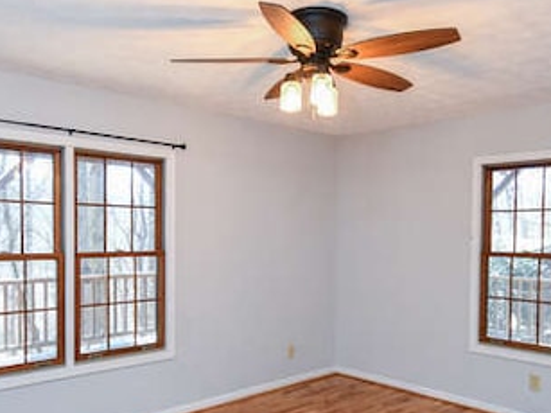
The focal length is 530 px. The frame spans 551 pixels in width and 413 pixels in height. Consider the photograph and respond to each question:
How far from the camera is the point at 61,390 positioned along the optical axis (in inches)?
149

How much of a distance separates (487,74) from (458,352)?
2451 millimetres

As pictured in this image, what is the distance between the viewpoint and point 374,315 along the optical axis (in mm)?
5319

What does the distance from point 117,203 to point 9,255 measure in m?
0.85

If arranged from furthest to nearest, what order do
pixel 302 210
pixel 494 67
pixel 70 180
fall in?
pixel 302 210 > pixel 70 180 > pixel 494 67

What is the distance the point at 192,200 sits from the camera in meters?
4.53

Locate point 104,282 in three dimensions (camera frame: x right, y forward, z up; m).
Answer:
(-1.28, 4.11, -0.59)

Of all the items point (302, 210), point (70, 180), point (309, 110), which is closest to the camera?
point (70, 180)

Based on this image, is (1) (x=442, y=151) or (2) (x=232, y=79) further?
(1) (x=442, y=151)

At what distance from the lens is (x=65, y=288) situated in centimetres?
384

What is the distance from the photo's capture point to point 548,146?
4097mm

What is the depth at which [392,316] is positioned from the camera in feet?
16.9

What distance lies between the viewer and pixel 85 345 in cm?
400

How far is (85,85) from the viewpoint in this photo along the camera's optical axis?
3.92m

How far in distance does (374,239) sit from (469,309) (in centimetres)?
120

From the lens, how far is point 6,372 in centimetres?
359

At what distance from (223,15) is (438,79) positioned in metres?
1.65

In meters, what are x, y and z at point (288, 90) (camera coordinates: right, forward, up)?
(0.07, 2.58, 0.55)

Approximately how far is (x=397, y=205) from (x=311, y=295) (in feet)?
4.19

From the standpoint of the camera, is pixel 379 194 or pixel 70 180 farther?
pixel 379 194

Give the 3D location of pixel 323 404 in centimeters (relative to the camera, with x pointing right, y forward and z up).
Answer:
(43, 459, -174)

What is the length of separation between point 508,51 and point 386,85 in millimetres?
815
